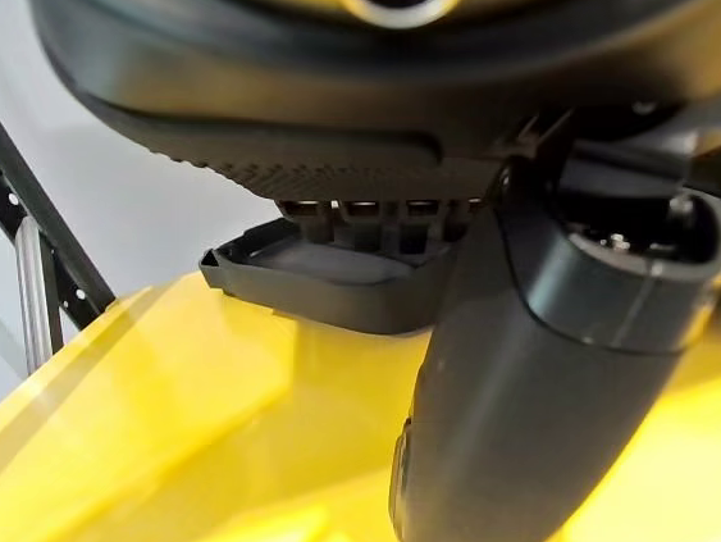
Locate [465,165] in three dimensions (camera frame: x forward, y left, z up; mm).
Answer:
(67, -19, 19)

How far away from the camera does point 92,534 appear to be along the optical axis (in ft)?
0.447

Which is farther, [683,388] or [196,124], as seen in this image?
[683,388]

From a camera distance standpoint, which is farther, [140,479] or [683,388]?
[140,479]

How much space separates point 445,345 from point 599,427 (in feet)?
0.083

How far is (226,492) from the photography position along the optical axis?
136 mm

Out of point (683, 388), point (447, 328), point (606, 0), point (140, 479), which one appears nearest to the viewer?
point (606, 0)

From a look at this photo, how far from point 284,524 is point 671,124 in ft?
0.428

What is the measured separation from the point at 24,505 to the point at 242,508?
3.95 inches

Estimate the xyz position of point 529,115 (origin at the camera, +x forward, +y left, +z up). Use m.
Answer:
(0.053, -0.024, 0.022)

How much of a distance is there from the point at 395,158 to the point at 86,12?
0.137ft

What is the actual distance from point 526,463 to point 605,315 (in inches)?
1.13

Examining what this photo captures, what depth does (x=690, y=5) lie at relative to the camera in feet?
0.126

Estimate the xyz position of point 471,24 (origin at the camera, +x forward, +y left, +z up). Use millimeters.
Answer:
(44, -13, 29)

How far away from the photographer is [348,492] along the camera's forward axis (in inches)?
4.50

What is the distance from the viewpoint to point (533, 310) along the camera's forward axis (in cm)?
4.9

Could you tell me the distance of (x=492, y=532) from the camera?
7.0 centimetres

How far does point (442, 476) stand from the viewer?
67 mm

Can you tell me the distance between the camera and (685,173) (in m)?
0.052

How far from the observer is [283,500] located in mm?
123

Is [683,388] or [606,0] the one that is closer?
[606,0]

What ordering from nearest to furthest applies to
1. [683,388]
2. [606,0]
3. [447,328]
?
1. [606,0]
2. [447,328]
3. [683,388]

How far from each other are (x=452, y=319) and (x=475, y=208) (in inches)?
1.95
